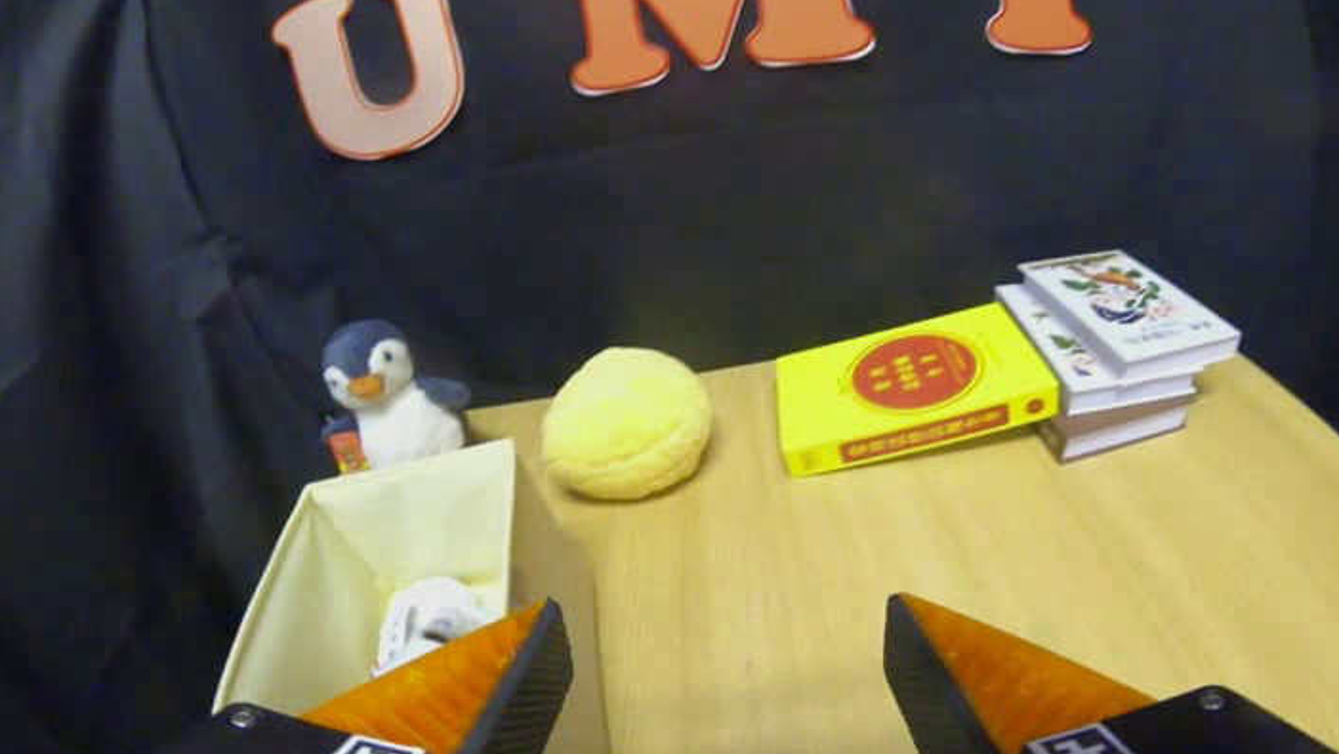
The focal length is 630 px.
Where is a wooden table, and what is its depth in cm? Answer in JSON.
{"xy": [1006, 562], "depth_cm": 43.9}
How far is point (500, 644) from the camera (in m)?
0.119
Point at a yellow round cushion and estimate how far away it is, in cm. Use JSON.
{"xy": [626, 420], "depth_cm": 55.3}
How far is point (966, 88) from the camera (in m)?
0.672
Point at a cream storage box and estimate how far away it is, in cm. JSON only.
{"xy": [376, 562], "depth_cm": 41.9}
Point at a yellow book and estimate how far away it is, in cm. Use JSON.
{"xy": [910, 394], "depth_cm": 58.3}
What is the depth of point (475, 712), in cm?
9.0
